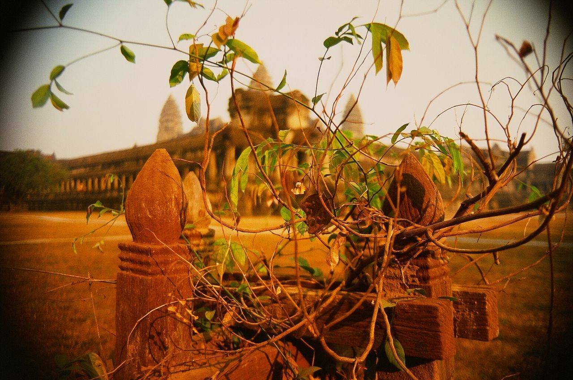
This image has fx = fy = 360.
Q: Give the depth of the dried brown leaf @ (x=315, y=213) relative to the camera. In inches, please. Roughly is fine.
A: I'd say 34 inches.
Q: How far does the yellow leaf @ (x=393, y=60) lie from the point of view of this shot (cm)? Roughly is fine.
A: It's 68 centimetres away.
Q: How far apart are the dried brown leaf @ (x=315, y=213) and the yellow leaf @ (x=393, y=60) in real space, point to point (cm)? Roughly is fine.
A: They're about 37 centimetres apart.
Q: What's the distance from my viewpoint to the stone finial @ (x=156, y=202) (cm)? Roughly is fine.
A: Somewhere near 91 centimetres.
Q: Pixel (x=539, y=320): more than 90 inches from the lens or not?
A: No.
